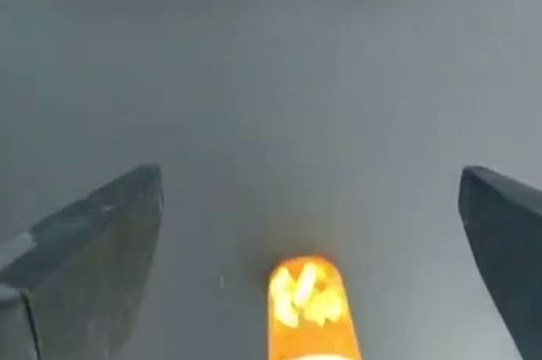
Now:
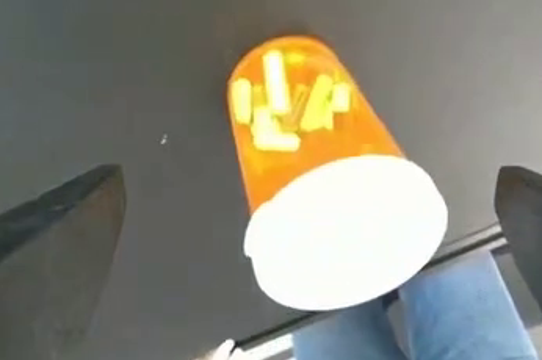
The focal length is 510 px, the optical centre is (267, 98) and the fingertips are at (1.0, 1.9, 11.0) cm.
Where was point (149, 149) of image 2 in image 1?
[205, 284]
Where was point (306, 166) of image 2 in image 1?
[303, 351]
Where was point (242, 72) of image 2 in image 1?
[288, 266]
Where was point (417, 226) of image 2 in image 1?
out of view
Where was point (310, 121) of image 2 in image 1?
[311, 313]
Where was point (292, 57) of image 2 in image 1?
[318, 273]
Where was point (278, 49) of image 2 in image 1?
[313, 263]
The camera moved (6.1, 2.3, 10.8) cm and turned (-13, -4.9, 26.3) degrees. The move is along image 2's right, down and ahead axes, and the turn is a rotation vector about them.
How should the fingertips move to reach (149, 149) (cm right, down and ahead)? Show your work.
Match in image 1: (205, 284)
Lens distortion: small
With the camera's turn undone = (205, 284) rotated by (13, 4.9, -26.3) degrees = (308, 163)
Shift in x = 308 - 149 = 159 px
Pixels from centre = 308 - 267 = 41 px
Depth = (focal length * move right - pixels from centre * move ahead) / shift = (510 * 6.1 - 41 * 10.8) / 159 = (3111 - 442.8) / 159 = 2668.2 / 159 = 16.8 cm
Right of the camera = (x - centre x) * depth / focal length = (149 - 267) * 16.8 / 510 = -3.9 cm
Down from the camera = (y - centre y) * depth / focal length = (149 - 98) * 16.8 / 510 = 1.7 cm
From the fingertips = (right, down, depth) - fingertips = (-3.9, 1.7, 16.8) - (1.0, 1.9, 11.0) = (-4.9, -0.2, 5.8) cm
Would the fingertips close on that exact spot? no
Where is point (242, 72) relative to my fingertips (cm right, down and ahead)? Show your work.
Match in image 1: (288, 266)
Lens distortion: small
With the camera's turn undone = (288, 266) rotated by (13, 4.9, -26.3) degrees = (373, 115)
Shift in x = 373 - 242 = 131 px
Pixels from centre = 373 - 267 = 106 px
Depth = (focal length * move right - pixels from centre * move ahead) / shift = (510 * 6.1 - 106 * 10.8) / 131 = (3111 - 1144.8) / 131 = 1966.2 / 131 = 15.0 cm
Right of the camera = (x - centre x) * depth / focal length = (242 - 267) * 15.0 / 510 = -0.7 cm
Down from the camera = (y - centre y) * depth / focal length = (72 - 98) * 15.0 / 510 = -0.8 cm
From the fingertips = (right, down, depth) - fingertips = (-0.7, -0.8, 15.0) - (1.0, 1.9, 11.0) = (-1.7, -2.7, 4.0) cm
Would the fingertips close on that exact spot? no
